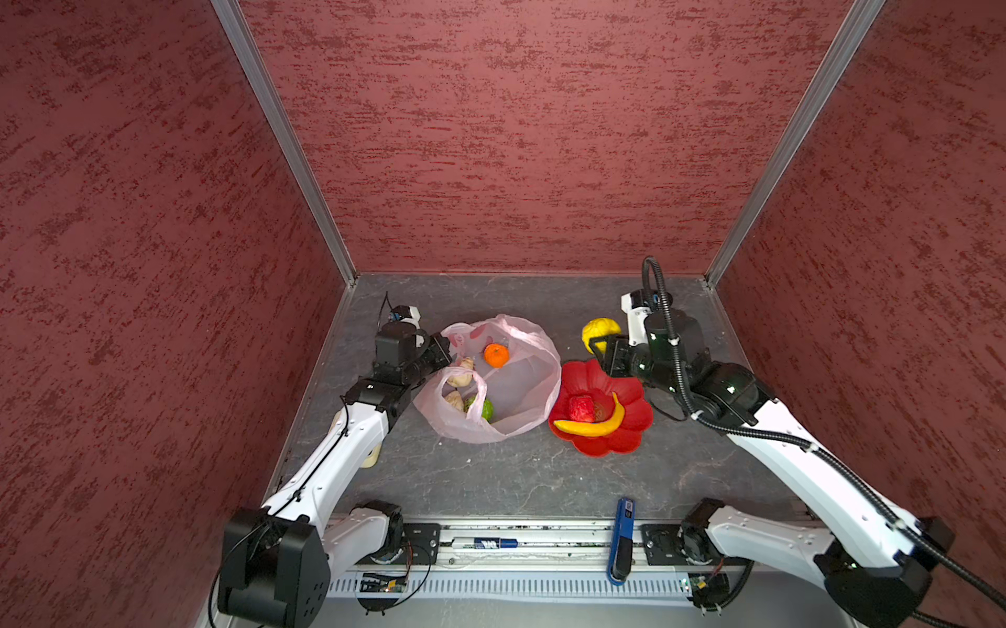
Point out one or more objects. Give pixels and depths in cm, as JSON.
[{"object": "blue black handheld device", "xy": [624, 537], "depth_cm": 73.4}]
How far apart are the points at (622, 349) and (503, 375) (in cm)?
46.2
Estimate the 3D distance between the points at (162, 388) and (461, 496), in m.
0.565
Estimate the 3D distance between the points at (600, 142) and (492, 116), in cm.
26.5
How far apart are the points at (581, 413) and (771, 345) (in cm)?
55.4
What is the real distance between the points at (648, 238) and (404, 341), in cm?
84.1
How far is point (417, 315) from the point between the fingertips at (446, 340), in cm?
10.3
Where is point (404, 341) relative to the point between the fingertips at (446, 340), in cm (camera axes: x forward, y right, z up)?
-21.5, -3.1, 1.5
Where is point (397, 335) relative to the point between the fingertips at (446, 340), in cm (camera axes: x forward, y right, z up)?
-22.3, -3.9, 2.5
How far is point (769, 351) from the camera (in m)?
1.013
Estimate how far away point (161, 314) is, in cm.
60.1
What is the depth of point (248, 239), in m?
0.797
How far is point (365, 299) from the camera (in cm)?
118.0
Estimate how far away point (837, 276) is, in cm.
79.9
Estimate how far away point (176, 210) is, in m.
0.627
